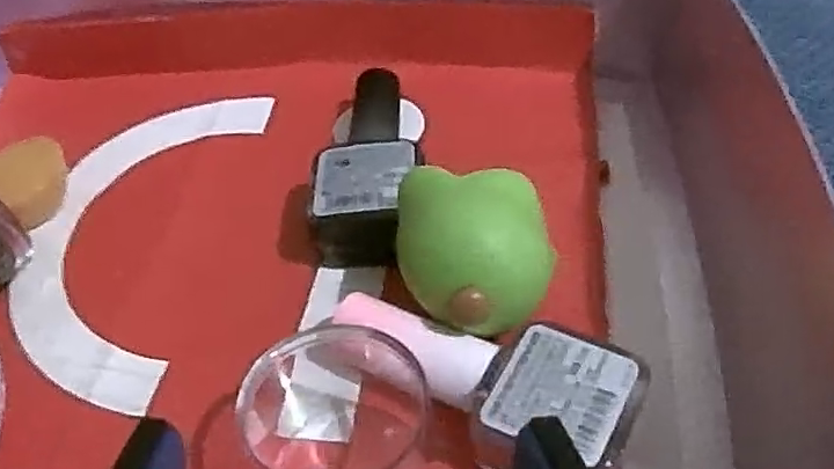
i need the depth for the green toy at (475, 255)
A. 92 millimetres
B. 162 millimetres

B

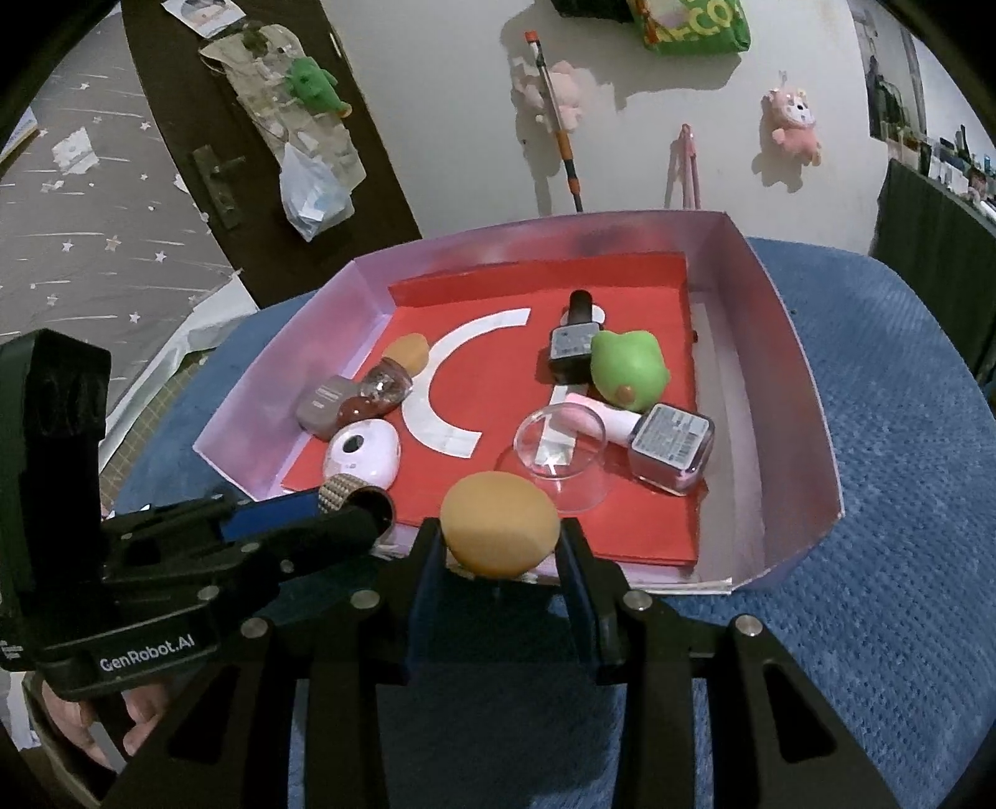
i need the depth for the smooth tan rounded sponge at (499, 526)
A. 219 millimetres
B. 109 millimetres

B

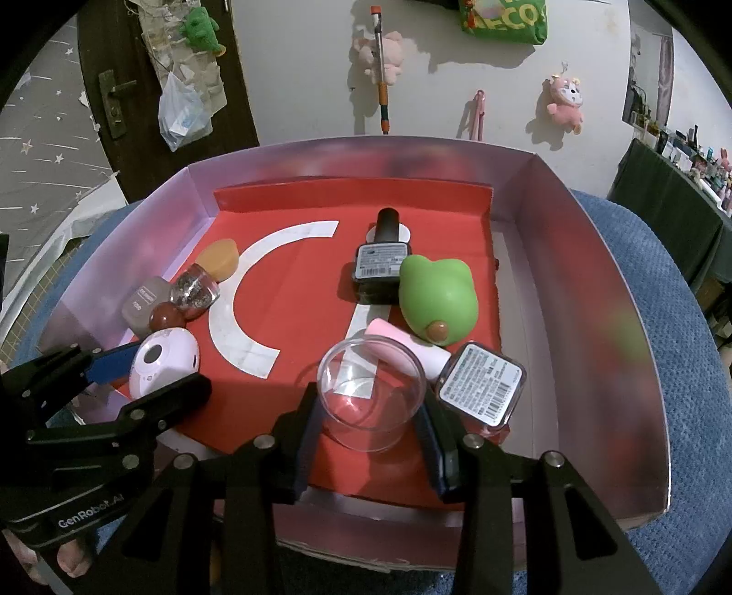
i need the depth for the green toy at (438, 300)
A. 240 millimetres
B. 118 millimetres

B

